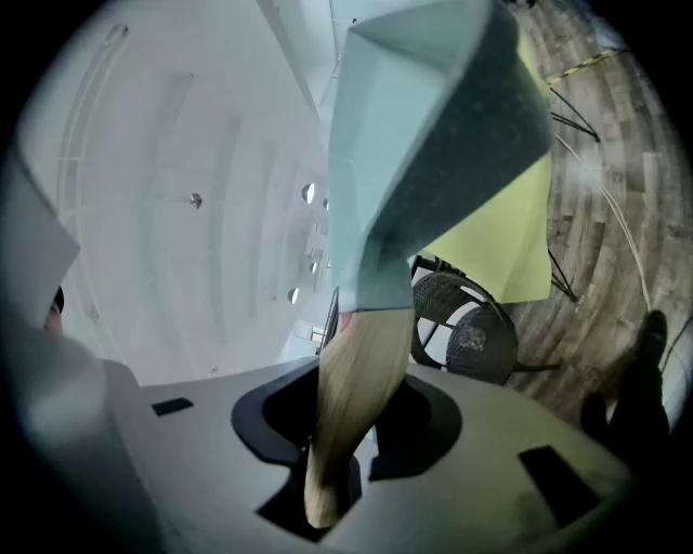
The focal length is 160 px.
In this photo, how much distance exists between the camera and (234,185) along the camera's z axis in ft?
9.776

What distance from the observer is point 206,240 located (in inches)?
105.67

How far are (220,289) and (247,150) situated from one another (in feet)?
11.046

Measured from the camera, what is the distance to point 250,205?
12.440ft

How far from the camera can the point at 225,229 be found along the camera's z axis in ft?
10.425

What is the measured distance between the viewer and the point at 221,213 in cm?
289.8

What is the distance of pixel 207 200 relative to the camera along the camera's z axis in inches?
94.81

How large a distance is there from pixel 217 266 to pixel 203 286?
1.838 ft

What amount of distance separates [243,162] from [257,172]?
61.0 cm

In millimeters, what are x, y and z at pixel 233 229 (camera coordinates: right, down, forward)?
(-2757, -1074, 3426)

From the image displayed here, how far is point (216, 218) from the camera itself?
9.116 ft

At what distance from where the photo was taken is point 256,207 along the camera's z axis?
4.027 m

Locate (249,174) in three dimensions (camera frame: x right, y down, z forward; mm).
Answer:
(-2406, -2452, 3316)
